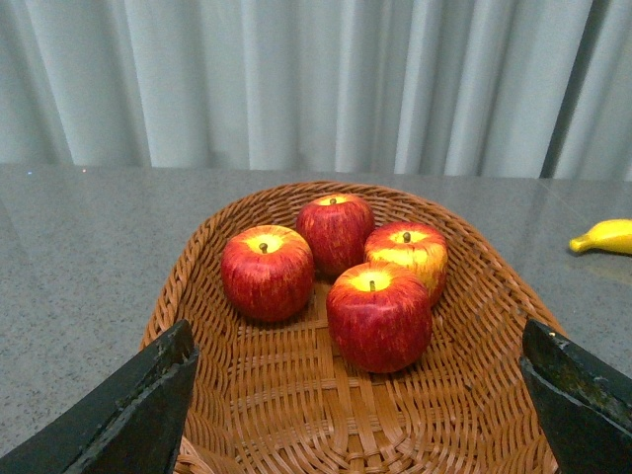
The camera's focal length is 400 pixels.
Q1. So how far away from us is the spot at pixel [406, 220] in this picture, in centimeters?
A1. 38.5 cm.

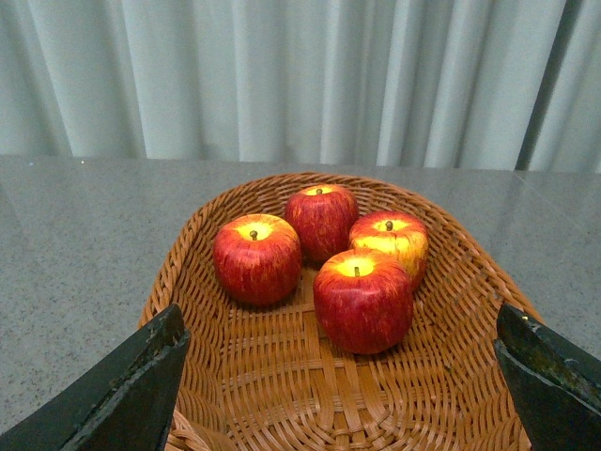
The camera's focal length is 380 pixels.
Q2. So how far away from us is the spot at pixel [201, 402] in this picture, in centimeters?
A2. 21.4 cm.

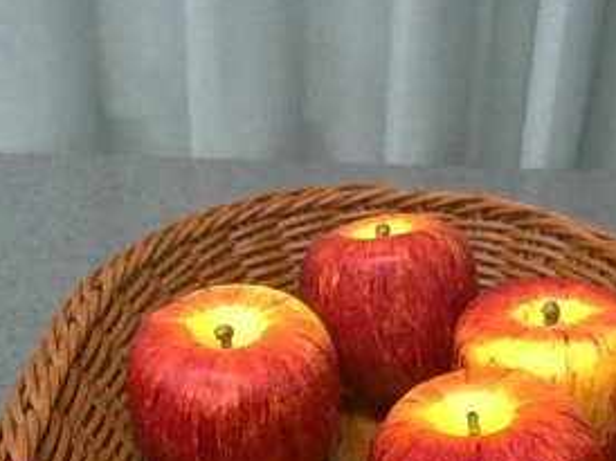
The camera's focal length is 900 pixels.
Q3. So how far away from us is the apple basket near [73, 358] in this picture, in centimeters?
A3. 29.6 cm.

